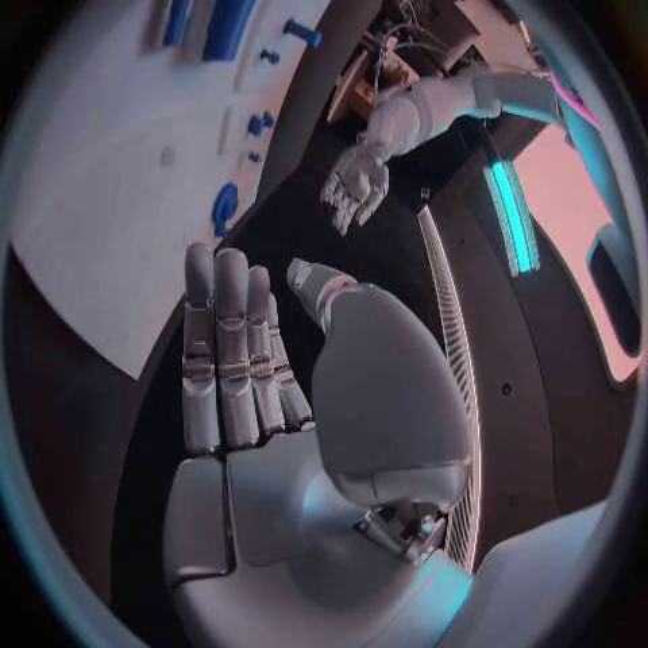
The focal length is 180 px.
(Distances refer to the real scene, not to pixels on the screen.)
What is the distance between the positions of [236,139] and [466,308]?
2310 millimetres

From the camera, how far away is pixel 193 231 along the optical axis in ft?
0.69

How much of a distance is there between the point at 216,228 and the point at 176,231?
0.11m

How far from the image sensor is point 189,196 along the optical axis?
16.5 cm

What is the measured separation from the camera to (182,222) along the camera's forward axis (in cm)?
17.6

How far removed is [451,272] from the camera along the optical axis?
193.9 centimetres

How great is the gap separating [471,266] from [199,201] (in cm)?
251.7

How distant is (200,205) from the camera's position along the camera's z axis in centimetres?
19.8

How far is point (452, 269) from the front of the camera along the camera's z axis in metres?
1.93

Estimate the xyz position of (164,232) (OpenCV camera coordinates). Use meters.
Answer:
(-0.174, -0.082, 0.149)

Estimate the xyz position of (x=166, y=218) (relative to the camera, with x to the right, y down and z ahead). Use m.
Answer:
(-0.166, -0.093, 0.143)

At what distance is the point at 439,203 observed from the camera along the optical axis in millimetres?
2313

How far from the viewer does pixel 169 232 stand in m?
0.16

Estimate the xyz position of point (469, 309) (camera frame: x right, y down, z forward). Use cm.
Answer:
(167.9, -13.2, 162.6)

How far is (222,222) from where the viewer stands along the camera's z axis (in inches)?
10.32
